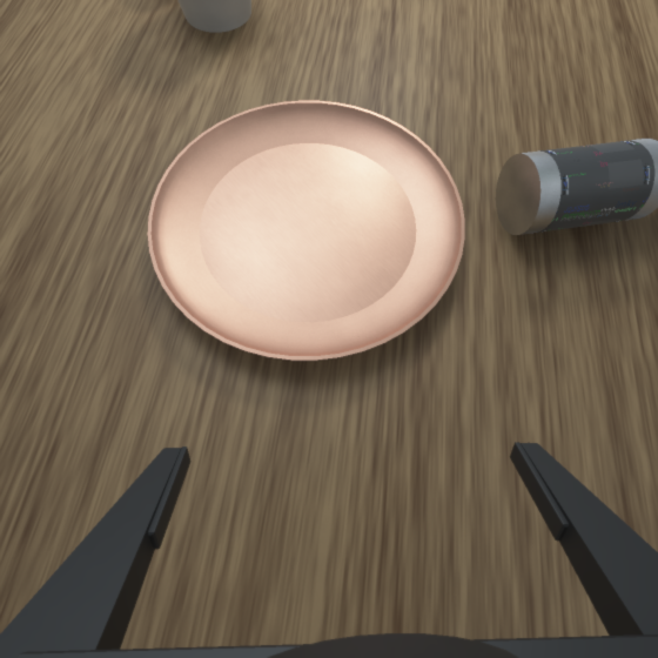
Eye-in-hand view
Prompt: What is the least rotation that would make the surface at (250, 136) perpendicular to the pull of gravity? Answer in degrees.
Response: 22 degrees

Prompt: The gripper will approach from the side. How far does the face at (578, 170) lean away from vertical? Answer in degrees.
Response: 75 degrees

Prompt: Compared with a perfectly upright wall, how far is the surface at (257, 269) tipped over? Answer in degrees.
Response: 90 degrees

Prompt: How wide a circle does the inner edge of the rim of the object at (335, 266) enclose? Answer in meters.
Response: 0.239 metres

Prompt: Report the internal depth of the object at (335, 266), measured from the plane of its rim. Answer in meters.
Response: 0.016 metres

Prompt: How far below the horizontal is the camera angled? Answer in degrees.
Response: 68 degrees

